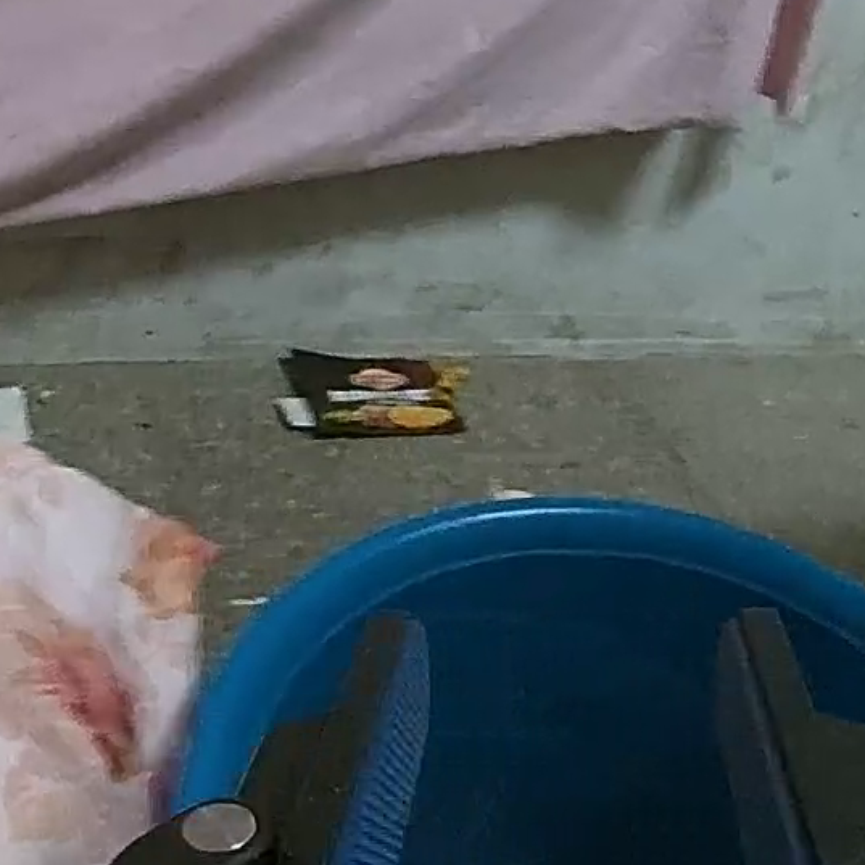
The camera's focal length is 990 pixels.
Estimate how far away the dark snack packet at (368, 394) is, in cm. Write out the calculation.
Real size ~ 22.0 cm
Edge pixels: (279, 394), (456, 394)
Size in pixels = 456 - 279 = 177 px
Distance from the camera = focal length * real size / size in pixels = 990 * 22.0 / 177 = 123.1 cm
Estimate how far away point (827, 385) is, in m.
1.53
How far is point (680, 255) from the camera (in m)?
1.36
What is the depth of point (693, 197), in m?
1.31
